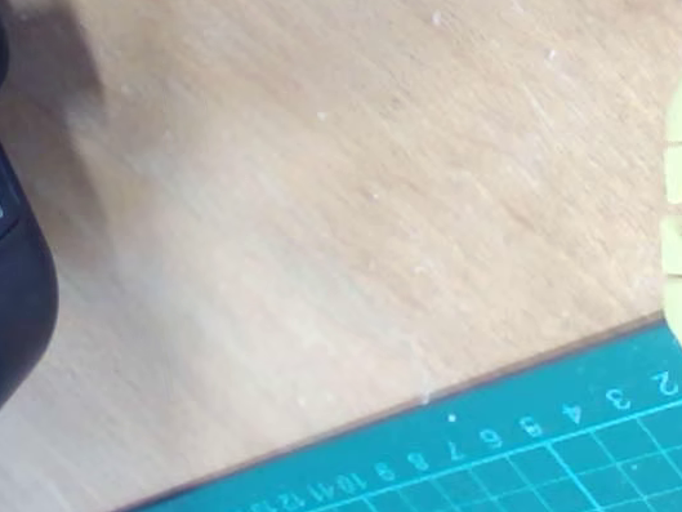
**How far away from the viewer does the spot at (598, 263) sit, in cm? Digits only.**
30.3

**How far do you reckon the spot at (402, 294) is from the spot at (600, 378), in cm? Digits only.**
6.3

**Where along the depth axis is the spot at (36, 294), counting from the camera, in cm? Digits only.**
30.9

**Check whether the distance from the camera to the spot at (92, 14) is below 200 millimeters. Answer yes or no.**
no

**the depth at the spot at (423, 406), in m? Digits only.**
0.347

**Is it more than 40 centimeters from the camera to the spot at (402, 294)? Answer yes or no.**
no

